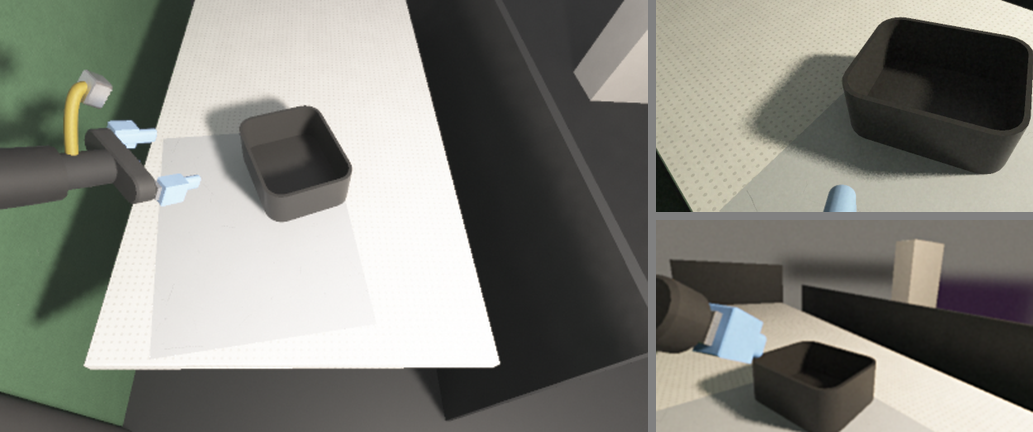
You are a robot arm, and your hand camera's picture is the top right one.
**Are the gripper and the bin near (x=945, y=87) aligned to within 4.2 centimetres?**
no

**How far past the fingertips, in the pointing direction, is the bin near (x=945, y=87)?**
around 30.6 centimetres

